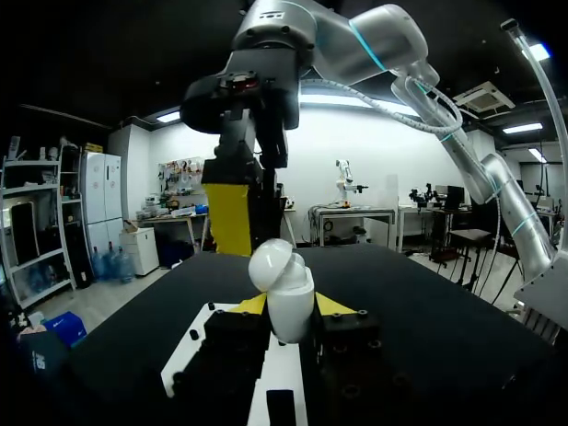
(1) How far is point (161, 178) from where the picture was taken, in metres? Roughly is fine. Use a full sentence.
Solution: The picture puts point (161, 178) at a depth of 3.1 m.
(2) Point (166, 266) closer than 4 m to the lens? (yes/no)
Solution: yes
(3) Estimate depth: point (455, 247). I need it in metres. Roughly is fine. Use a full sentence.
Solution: The picture puts point (455, 247) at a depth of 2.2 m.
